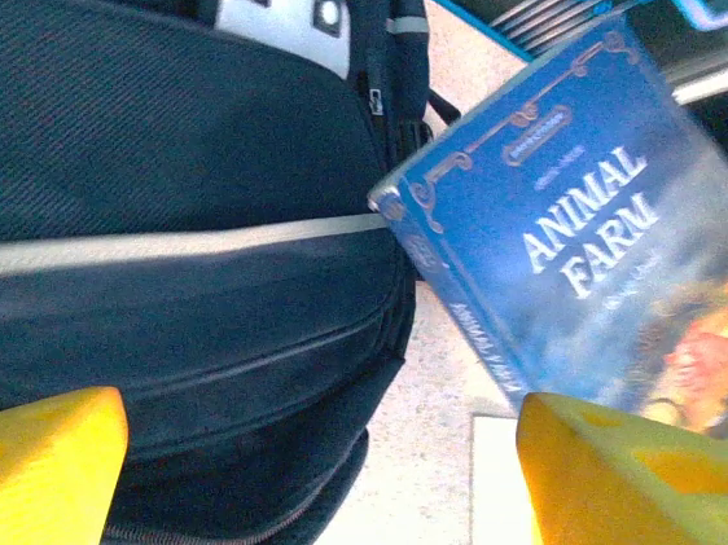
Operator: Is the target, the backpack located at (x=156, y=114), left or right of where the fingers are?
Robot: Left, no doubt.
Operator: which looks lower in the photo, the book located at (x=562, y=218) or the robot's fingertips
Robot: In the photo, the robot's fingertips appear lower than the book located at (x=562, y=218).
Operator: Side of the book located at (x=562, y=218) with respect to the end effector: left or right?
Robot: Confirmed: right.
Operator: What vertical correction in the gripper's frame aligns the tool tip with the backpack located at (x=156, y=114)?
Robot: Go 0.8 in up.
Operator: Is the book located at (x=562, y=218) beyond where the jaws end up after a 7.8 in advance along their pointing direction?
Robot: no
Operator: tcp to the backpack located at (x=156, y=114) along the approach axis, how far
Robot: Approx. 5.6 in.
